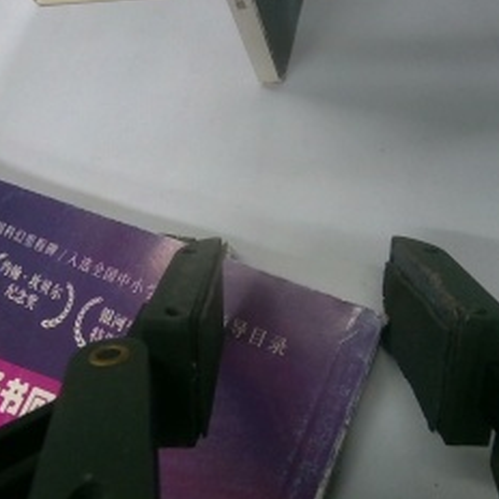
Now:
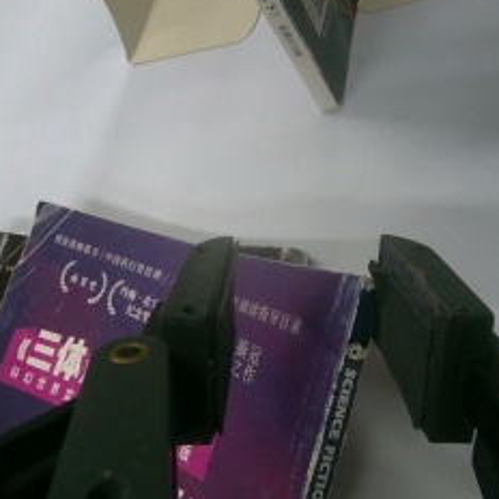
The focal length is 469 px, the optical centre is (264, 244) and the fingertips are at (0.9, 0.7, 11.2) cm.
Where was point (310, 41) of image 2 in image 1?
out of view
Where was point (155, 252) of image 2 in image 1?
[51, 222]
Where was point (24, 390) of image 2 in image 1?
out of view
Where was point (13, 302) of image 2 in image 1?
out of view
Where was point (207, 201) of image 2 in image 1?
[118, 168]
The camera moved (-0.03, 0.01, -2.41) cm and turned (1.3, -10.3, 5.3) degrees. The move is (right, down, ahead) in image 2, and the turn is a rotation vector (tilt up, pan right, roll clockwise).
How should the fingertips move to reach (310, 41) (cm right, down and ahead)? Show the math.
Match in image 1: out of view, so can't triangulate
Depth ≈ 14.5 cm
Right of the camera = (x − centre x) × depth ÷ focal length = (310 − 264) × 14.5 ÷ 469 = 1.4 cm
Down from the camera = (y − centre y) × depth ÷ focal length = (41 − 244) × 14.5 ÷ 469 = -6.3 cm
From the fingertips = (right, down, depth) − fingertips = (1.4, -6.3, 14.5) − (0.9, 0.7, 11.2) = (0.5, -7.0, 3.3) cm
Would closing now pinch that exact spot? no
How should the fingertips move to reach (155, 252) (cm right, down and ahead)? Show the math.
Match in image 1: (51, 222)
Lens distortion: too large to triangulate
Depth ≈ 17.3 cm
Right of the camera = (x − centre x) × depth ÷ focal length = (155 − 264) × 17.3 ÷ 469 = -4.0 cm
Down from the camera = (y − centre y) × depth ÷ focal length = (252 − 244) × 17.3 ÷ 469 = 0.3 cm
From the fingertips = (right, down, depth) − fingertips = (-4.0, 0.3, 17.3) − (0.9, 0.7, 11.2) = (-4.9, -0.4, 6.1) cm
Would closing now pinch that exact spot? no
